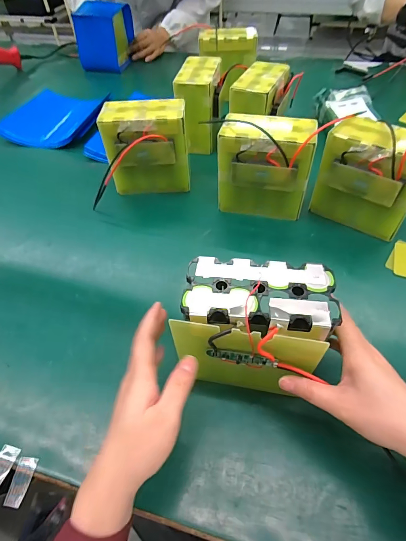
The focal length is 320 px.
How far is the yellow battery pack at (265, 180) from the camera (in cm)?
53.1
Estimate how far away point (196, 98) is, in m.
0.643
